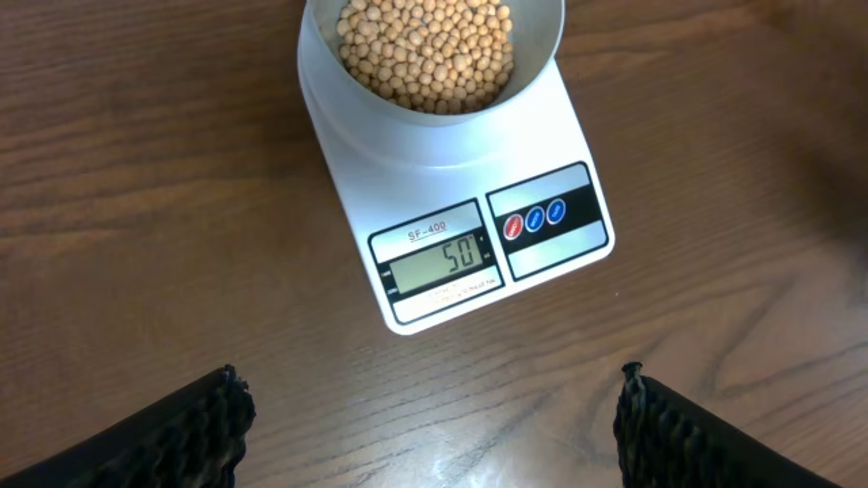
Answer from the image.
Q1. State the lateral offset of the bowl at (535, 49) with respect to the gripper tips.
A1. right 2 inches

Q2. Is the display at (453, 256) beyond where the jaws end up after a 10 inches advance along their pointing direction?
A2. no

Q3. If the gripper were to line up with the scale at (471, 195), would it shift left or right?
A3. right

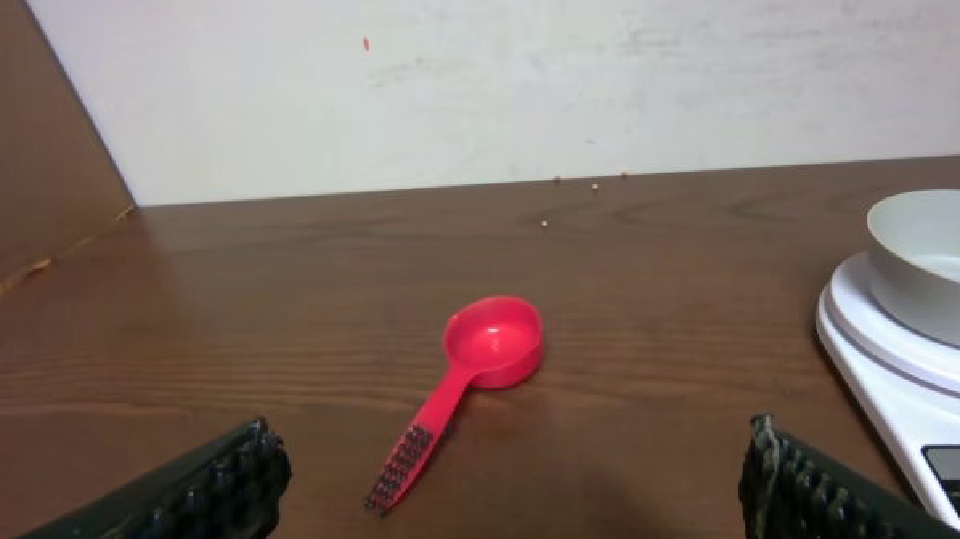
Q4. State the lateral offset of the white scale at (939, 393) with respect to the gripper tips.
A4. right 9 inches

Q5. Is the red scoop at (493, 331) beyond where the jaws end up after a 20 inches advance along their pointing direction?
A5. no

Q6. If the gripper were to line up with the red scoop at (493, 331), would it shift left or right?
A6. left

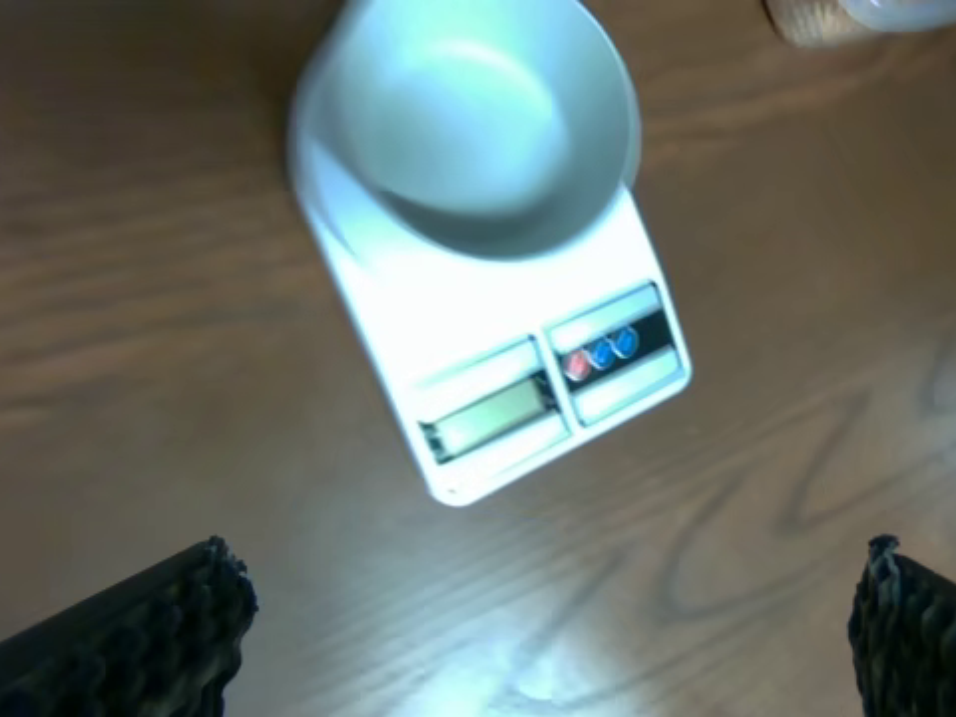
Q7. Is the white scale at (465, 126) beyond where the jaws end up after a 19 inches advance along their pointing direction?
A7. no

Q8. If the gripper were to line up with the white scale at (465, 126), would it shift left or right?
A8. left

